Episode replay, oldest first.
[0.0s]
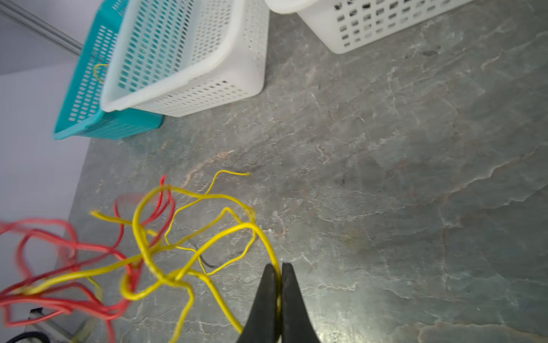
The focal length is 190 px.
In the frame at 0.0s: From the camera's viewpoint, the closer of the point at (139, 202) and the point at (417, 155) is the point at (417, 155).
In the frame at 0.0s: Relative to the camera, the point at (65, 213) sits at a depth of 54.8 cm.
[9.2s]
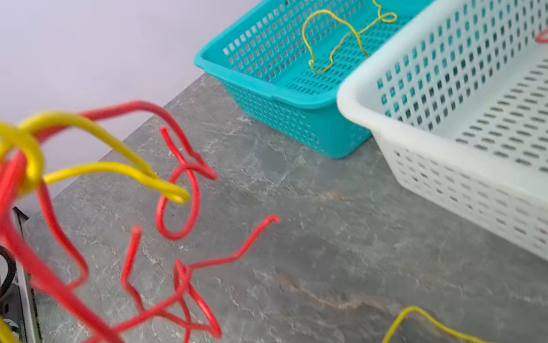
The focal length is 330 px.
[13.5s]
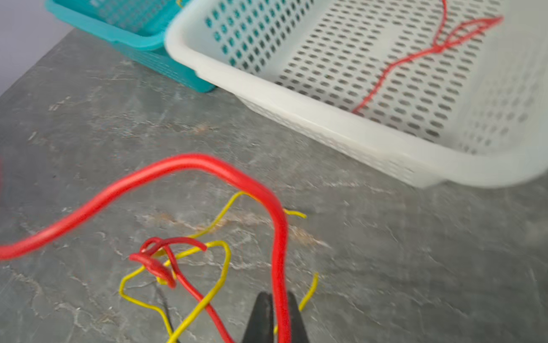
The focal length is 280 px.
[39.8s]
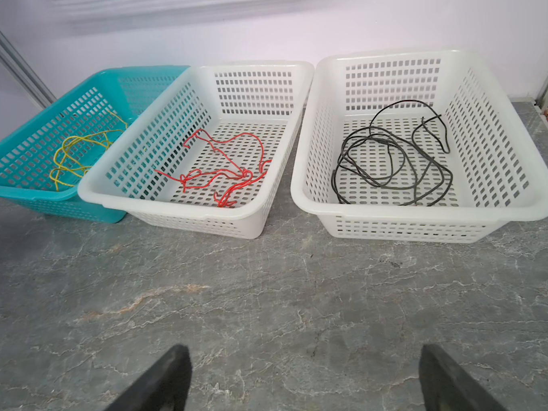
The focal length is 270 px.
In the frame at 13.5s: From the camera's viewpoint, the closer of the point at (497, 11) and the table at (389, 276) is the table at (389, 276).
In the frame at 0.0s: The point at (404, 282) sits 15.5 cm from the camera.
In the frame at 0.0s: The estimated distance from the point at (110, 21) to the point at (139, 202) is 47.4 cm.
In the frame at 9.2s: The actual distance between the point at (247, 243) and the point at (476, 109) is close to 25.2 cm.
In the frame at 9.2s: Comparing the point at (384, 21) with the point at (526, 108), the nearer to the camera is the point at (526, 108).
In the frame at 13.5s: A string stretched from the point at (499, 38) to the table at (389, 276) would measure 23.2 cm.
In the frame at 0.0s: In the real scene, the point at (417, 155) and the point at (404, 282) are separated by 10.0 cm, point to point.
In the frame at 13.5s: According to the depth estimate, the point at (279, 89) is 17.1 cm from the camera.
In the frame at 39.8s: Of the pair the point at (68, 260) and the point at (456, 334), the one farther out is the point at (68, 260).
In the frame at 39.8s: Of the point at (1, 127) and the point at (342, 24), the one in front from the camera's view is the point at (342, 24).
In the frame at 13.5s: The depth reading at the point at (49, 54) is 50.2 cm.
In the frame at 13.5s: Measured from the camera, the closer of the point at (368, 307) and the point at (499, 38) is the point at (368, 307).
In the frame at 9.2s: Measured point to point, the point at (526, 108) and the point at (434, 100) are 8.3 cm apart.
